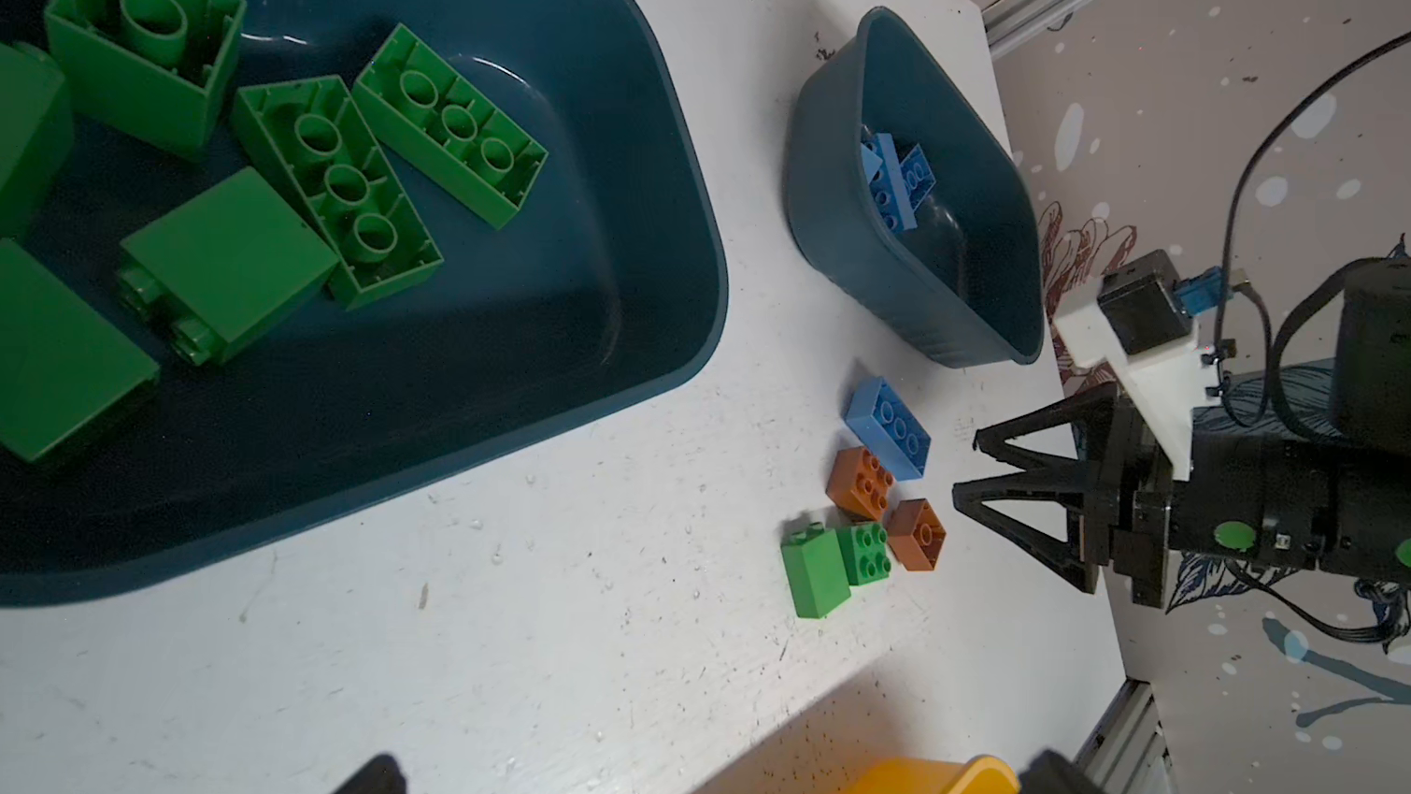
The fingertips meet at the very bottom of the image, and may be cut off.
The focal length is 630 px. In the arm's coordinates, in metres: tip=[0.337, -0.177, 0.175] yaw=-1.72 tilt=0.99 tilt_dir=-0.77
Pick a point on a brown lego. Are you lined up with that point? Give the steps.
Brown lego: at (918, 535)
Where the gripper would land if lowered straight down: (382, 695)
Gap right in the picture ≈ 0.301 m
Gap up in the picture ≈ 0.069 m
Picture right, in the arm's axes = (cos(yaw), sin(yaw)) = (cos(-1.72), sin(-1.72)) = (-0.149, -0.989)
Picture up, in the arm's axes = (-sin(yaw), cos(yaw)) = (0.989, -0.149)
Move = gap right · picture right + gap up · picture up = 0.301 · (-0.149, -0.989) + 0.069 · (0.989, -0.149) = (0.023, -0.308) m
New position = tip + move = (0.337, -0.177) + (0.023, -0.308) = (0.360, -0.485) m
Distance to move = √(0.023² + (-0.308)²) = 0.309 m
Lined up (within 0.02 m)? 0.309 ≥ 0.02, so no
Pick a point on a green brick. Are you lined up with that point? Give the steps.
Green brick: at (432, 118)
Where the gripper would land if lowered straight down: (382, 695)
Gap right in the picture ≈ -0.014 m (measured in the arm's xy plane; from this camera angle, the point appears right of the landing spot)
Gap up in the picture ≈ 0.189 m
Picture right, in the arm's axes = (cos(yaw), sin(yaw)) = (cos(-1.72), sin(-1.72)) = (-0.149, -0.989)
Picture up, in the arm's axes = (-sin(yaw), cos(yaw)) = (0.989, -0.149)
Move = gap right · picture right + gap up · picture up = -0.014 · (-0.149, -0.989) + 0.189 · (0.989, -0.149) = (0.189, -0.014) m
New position = tip + move = (0.337, -0.177) + (0.189, -0.014) = (0.526, -0.191) m
Distance to move = √(0.189² + (-0.014)²) = 0.190 m
Lined up (within 0.02 m)? 0.190 ≥ 0.02, so no
